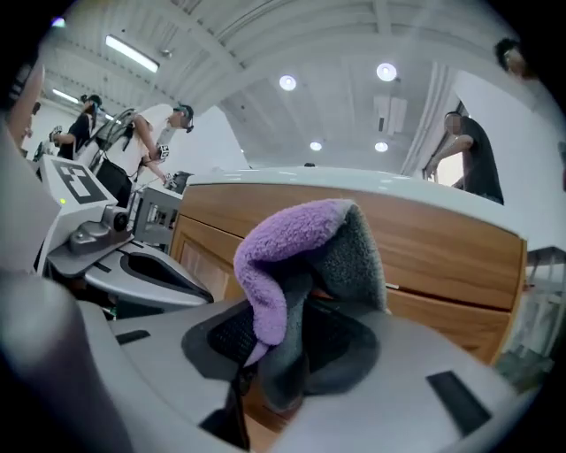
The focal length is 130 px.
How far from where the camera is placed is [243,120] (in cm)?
420.8

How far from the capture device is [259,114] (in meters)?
3.895

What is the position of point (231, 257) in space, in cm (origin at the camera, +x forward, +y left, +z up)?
(15.8, 6.4, -3.3)

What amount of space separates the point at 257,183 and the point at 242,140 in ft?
19.674

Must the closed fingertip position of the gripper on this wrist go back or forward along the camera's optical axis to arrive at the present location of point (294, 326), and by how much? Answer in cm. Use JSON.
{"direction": "back", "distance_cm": 2.1}

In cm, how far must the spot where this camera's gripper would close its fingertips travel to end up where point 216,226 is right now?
13.2

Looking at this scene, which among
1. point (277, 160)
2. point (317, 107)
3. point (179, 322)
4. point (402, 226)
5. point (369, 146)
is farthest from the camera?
point (277, 160)

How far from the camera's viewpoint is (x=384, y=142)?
3.598 meters

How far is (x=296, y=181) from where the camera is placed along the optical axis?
134 mm

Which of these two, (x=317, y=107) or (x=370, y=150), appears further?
(x=370, y=150)

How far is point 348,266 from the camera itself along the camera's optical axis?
0.080m

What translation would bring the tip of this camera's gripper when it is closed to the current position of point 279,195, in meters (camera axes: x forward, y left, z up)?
(0.034, -0.003, 0.090)

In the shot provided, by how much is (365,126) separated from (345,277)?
547.3 centimetres

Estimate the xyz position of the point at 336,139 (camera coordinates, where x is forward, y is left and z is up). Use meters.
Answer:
(4.276, -2.023, 3.422)

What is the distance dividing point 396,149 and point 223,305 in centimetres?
625.0

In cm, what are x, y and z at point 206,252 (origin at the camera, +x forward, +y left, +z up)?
(19.1, 11.9, -3.5)

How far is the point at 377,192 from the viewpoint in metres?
0.096

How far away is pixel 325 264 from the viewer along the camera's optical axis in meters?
0.089

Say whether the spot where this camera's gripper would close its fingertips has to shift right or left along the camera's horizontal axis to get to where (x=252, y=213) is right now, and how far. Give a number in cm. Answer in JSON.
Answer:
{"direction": "left", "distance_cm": 2.9}

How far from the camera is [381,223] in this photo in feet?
0.299

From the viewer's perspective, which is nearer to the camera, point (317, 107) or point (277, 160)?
point (317, 107)

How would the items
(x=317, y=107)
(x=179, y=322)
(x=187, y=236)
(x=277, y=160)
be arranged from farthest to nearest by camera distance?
1. (x=277, y=160)
2. (x=317, y=107)
3. (x=187, y=236)
4. (x=179, y=322)

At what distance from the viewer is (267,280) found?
0.252 feet

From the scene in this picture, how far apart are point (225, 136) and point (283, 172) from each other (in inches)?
182.77

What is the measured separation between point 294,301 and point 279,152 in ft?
21.384

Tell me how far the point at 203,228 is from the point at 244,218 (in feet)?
0.309

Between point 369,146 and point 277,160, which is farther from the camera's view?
point 277,160
